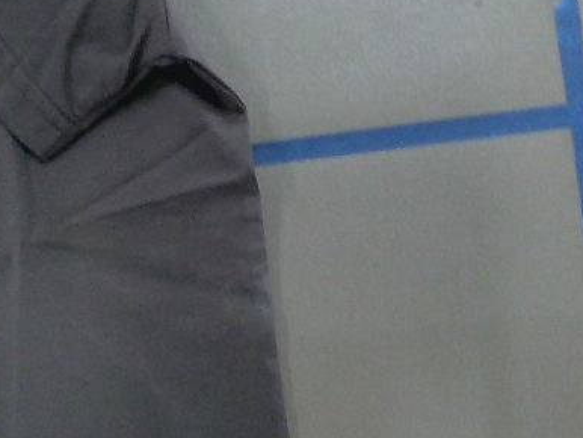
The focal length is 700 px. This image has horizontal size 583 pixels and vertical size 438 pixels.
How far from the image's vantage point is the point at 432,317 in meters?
0.286

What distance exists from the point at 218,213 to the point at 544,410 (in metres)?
0.149

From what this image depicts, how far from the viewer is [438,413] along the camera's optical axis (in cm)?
28.3

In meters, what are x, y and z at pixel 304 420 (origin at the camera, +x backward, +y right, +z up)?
(-0.284, 0.005, -0.082)

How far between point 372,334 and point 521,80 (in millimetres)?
119

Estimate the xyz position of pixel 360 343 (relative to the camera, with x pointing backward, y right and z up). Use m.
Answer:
(-0.286, 0.027, -0.050)

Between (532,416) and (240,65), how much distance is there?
0.601 ft

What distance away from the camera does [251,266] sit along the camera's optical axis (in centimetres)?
28.8

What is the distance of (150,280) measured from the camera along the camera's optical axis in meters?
0.289

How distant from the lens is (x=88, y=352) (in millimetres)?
288

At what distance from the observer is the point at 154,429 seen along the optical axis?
0.936 feet

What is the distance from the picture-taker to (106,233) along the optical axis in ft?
0.954

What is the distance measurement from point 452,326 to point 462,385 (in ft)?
0.076

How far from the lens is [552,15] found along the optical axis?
29.4 centimetres

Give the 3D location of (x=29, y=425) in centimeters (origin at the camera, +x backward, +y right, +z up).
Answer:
(-28.6, -11.0, -8.7)

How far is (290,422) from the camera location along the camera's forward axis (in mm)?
284

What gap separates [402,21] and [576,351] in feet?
0.487

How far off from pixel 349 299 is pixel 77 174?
0.414 ft
